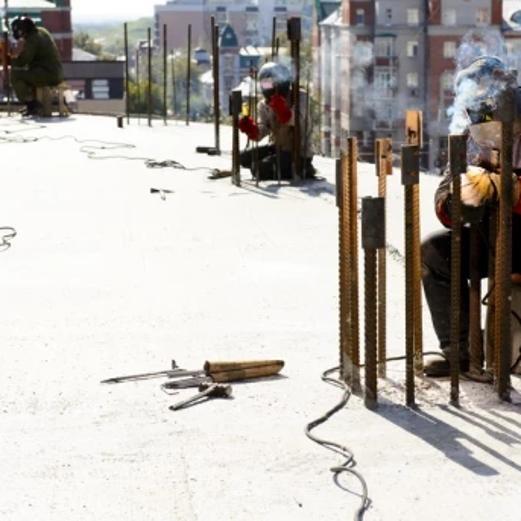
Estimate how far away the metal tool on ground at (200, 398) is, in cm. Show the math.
Endpoints: (168, 407), (231, 391)
Real size ≈ 23.9 cm
Size in the image = √((231 − 168)² + (407 − 391)²) = 65 px
Focal length ≈ 1450 px
Distance = focal length × real size ÷ size in the image = 1450 × 23.9 ÷ 65 = 533.2 cm
